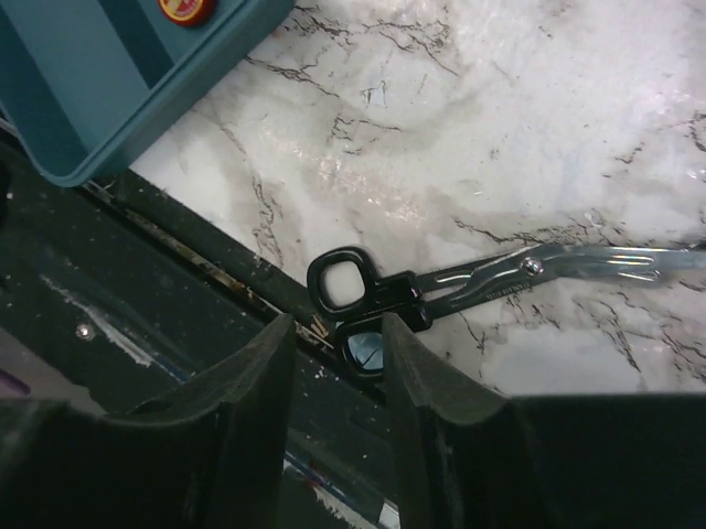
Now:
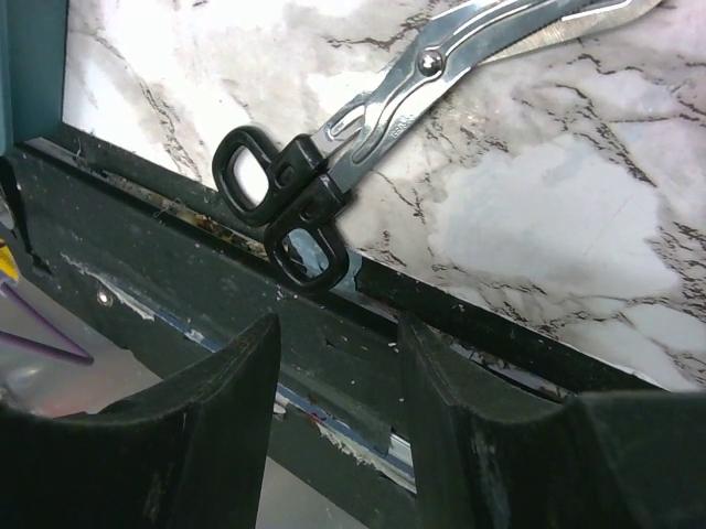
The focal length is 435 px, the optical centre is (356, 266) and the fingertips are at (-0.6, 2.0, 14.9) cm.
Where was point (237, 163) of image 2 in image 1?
[334, 270]
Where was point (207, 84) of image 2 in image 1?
[329, 204]
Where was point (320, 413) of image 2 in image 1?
[318, 479]
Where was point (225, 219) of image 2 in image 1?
[268, 294]
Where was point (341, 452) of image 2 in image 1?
[333, 516]
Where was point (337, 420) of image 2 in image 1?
[333, 486]
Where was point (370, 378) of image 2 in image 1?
[383, 455]
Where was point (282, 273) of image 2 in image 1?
[343, 362]
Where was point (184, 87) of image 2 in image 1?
[302, 197]
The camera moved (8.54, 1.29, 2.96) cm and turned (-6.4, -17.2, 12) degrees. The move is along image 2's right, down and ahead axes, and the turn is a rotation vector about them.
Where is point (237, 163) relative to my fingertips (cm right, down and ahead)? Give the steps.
Match in image 1: (334, 270)
Lens distortion: small
With the camera's turn undone = (334, 270) rotated by (6.4, 17.2, -12) degrees = (462, 211)
Parallax in x = 462 - 237 = 225 px
Pixels from centre = 462 - 356 = 106 px
Depth = (focal length * move right - pixels from centre * move ahead) / parallax = (435 * 8.54 - 106 * 2.96) / 225 = (3714.9 - 313.76) / 225 = 3401.14 / 225 = 15.1 cm
Right of the camera = (x - centre x) * depth / focal length = (237 - 356) * 15.1 / 435 = -4.1 cm
Down from the camera = (y - centre y) * depth / focal length = (163 - 266) * 15.1 / 435 = -3.6 cm
From the fingertips = (right, down, depth) - fingertips = (-4.1, -3.6, 15.1) - (-0.6, 2.0, 14.9) = (-3.5, -5.6, 0.2) cm
Would the fingertips close on that exact spot? no
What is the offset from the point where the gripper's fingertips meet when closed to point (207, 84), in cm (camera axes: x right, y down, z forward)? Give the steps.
Match in image 1: (329, 204)
Lens distortion: small
With the camera's turn undone = (329, 204) rotated by (6.4, 17.2, -12) degrees = (443, 145)
Parallax in x = 443 - 207 = 236 px
Pixels from centre = 443 - 356 = 87 px
Depth = (focal length * move right - pixels from centre * move ahead) / parallax = (435 * 8.54 - 87 * 2.96) / 236 = (3714.9 - 257.52) / 236 = 3457.38 / 236 = 14.6 cm
Right of the camera = (x - centre x) * depth / focal length = (207 - 356) * 14.6 / 435 = -5.0 cm
Down from the camera = (y - centre y) * depth / focal length = (84 - 266) * 14.6 / 435 = -6.1 cm
From the fingertips = (right, down, depth) - fingertips = (-5.0, -6.1, 14.6) - (-0.6, 2.0, 14.9) = (-4.4, -8.1, -0.3) cm
Would the fingertips close on that exact spot? no
